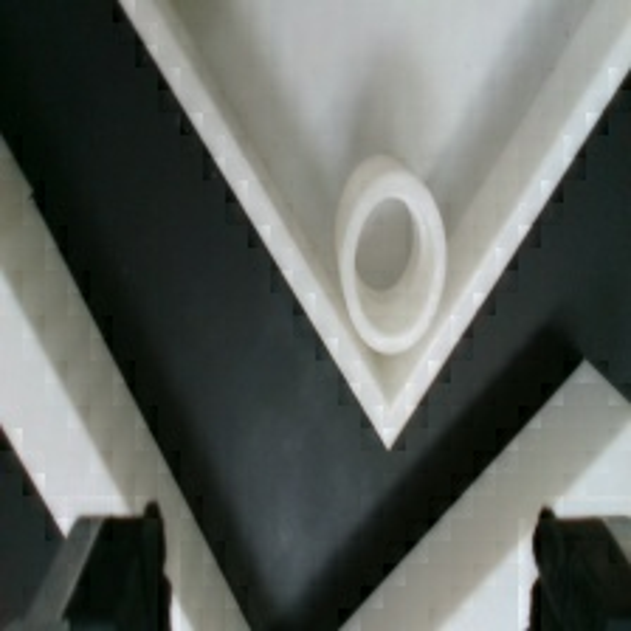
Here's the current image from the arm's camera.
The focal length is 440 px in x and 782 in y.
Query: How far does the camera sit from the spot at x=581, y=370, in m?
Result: Approximately 0.177 m
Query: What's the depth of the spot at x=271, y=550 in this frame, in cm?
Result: Approximately 18.4 cm
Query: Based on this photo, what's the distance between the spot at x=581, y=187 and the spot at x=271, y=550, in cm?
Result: Approximately 14.5 cm
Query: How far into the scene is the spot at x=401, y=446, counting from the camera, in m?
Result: Approximately 0.181 m
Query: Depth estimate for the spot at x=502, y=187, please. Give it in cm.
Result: Approximately 14.6 cm
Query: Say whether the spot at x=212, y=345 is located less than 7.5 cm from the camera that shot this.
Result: No
